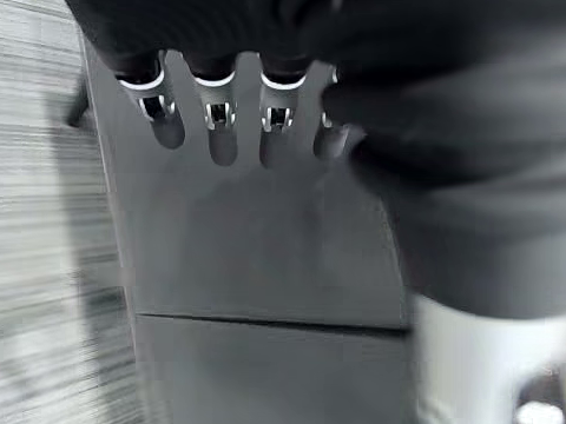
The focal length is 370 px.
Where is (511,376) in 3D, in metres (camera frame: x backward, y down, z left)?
(-0.074, 0.032, -0.044)

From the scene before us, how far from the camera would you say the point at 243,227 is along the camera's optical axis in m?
0.23

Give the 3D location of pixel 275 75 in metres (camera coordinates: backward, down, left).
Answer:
(-0.123, -0.045, 0.003)

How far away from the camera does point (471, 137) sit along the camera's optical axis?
5.7 cm

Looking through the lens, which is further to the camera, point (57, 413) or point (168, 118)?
point (57, 413)

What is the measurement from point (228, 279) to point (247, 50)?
0.20 m

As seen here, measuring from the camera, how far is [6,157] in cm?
50.7

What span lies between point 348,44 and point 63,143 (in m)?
0.62

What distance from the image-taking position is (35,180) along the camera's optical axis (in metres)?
0.53

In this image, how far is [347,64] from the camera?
6.6cm

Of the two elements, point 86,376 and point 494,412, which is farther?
point 86,376

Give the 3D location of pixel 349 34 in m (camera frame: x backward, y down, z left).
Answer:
(-0.062, -0.029, -0.011)

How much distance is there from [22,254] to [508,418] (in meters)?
0.59

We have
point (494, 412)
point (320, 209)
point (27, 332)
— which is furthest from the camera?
point (27, 332)

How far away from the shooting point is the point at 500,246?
0.06 metres

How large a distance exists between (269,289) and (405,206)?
16.3cm

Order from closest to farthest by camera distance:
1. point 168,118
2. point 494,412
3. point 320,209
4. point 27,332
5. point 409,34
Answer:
point 409,34 < point 494,412 < point 168,118 < point 320,209 < point 27,332

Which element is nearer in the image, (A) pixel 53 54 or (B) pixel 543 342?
(B) pixel 543 342

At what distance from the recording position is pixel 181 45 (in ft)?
0.26

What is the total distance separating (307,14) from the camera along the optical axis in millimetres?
65

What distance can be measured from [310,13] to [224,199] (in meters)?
0.19

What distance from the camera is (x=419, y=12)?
52 millimetres

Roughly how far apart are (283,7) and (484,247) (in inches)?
2.16
